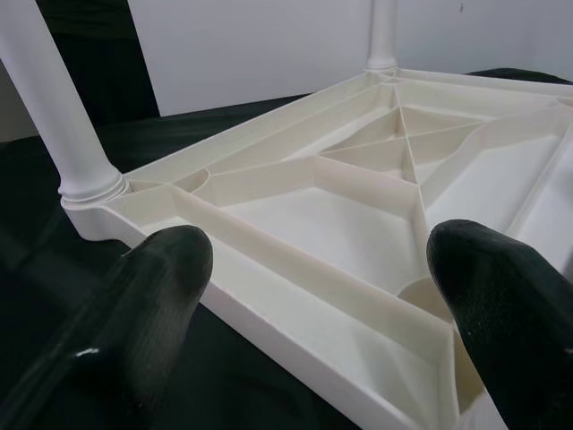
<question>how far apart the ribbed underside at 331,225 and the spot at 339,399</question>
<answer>0.119 m</answer>
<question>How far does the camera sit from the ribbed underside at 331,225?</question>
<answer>0.227 m</answer>
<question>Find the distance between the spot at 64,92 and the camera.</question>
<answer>0.203 m</answer>
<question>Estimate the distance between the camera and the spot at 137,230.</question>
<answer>0.201 m</answer>
